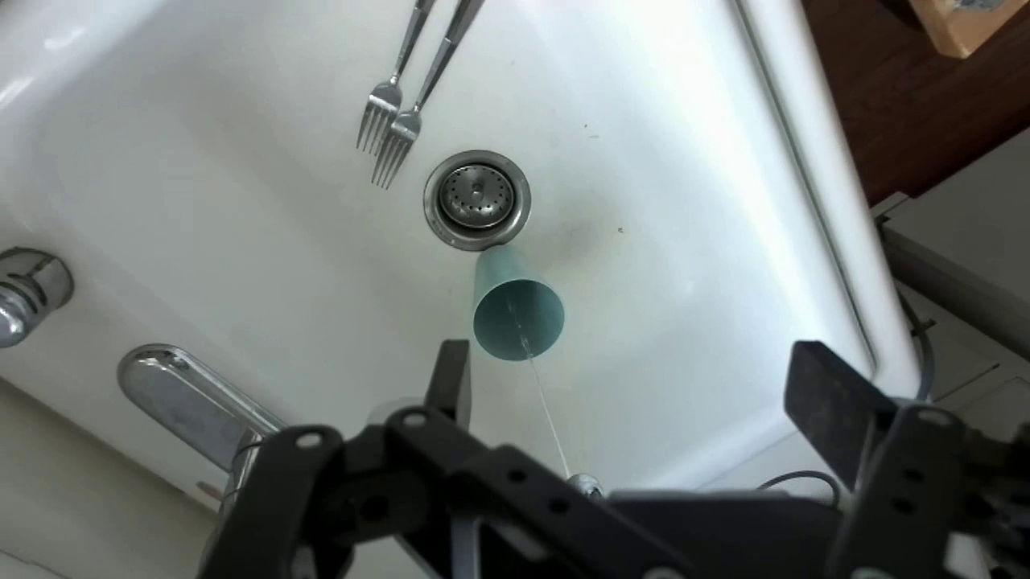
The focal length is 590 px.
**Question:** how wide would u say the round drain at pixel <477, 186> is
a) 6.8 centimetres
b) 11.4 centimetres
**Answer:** b

